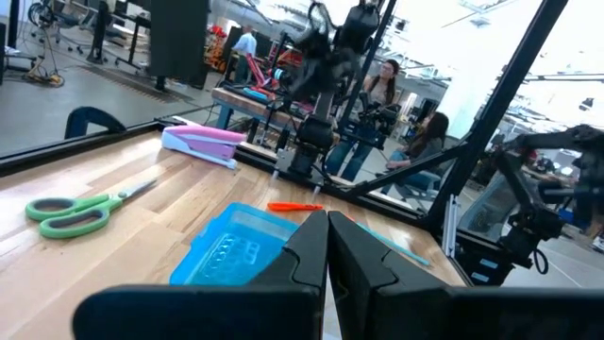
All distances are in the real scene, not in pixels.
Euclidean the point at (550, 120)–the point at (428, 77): 1.5 m
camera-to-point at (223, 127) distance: 1.9 m
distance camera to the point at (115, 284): 0.3 m
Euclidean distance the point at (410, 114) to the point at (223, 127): 2.9 m
